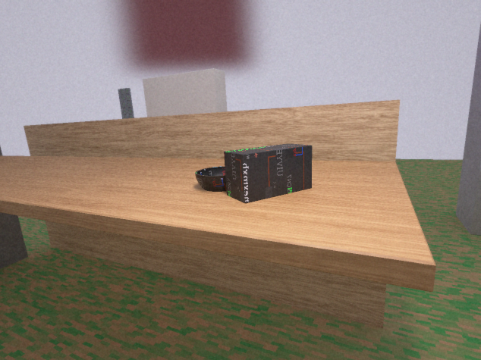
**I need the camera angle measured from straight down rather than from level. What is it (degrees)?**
77

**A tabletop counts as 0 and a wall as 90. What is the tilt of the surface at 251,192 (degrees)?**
90

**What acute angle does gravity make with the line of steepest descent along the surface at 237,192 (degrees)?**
0

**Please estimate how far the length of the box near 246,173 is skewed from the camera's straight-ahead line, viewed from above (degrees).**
60

